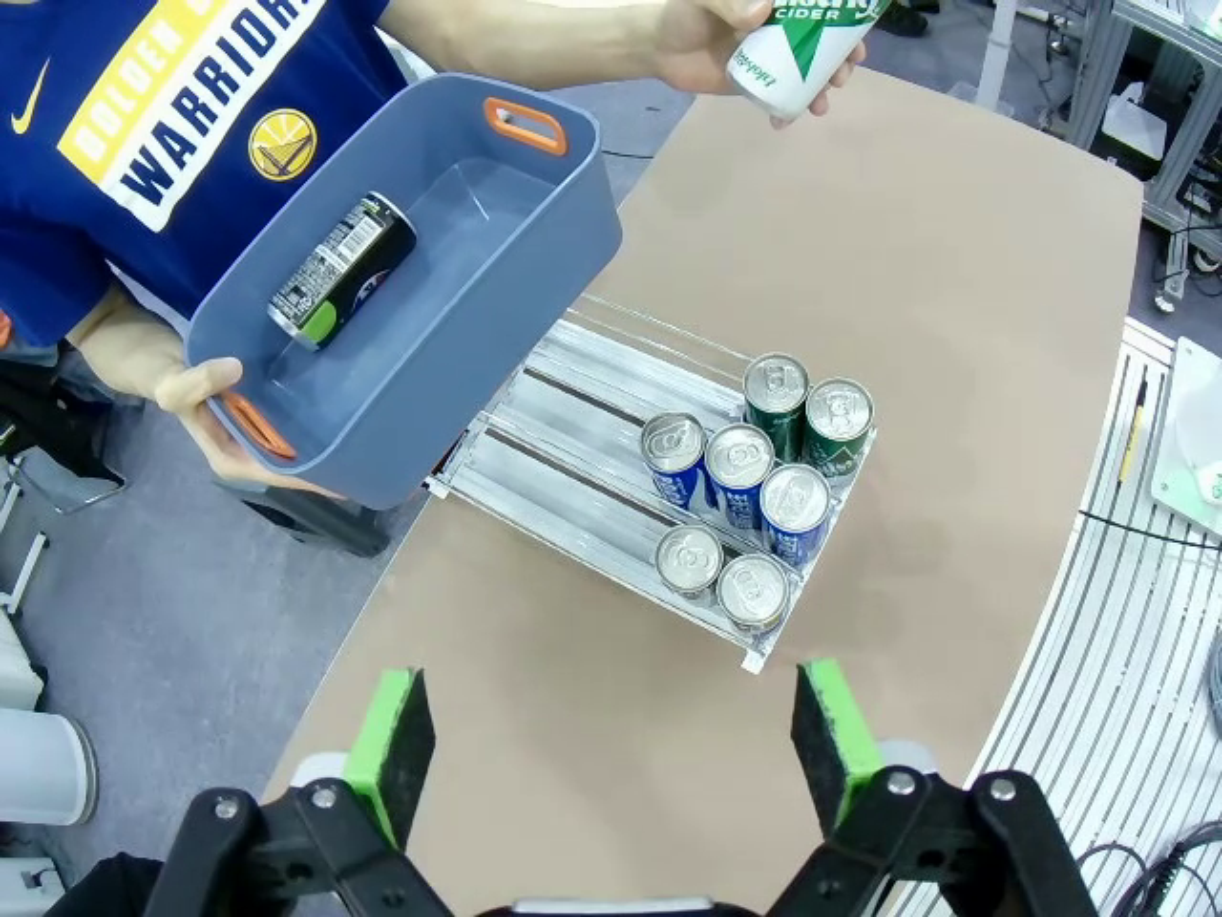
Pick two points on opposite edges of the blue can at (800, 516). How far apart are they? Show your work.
Actual span ≈ 4.7 cm
Endpoints: (764, 516), (829, 516)
Apparent span = 829 - 764 = 65 px
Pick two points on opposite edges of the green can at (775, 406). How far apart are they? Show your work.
Actual span ≈ 4.4 cm
Endpoints: (746, 403), (803, 410)
Apparent span = √((803 - 746)² + (410 - 403)²) = 57 px
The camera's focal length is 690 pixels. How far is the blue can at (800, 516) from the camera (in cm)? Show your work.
Depth = focal length × actual span / apparent span = 690 × 4.7 / 65 = 49.9 cm
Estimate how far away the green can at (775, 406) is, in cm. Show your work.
Depth = focal length × actual span / apparent span = 690 × 4.4 / 57 = 53.3 cm
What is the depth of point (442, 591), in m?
0.671
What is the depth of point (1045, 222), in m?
0.658
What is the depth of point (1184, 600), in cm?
60.7
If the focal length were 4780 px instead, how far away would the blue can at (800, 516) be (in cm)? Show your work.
Depth = focal length × actual span / apparent span = 4780 × 4.7 / 65 = 345.6 cm
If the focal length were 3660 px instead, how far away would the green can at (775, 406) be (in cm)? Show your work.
Depth = focal length × actual span / apparent span = 3660 × 4.4 / 57 = 282.5 cm
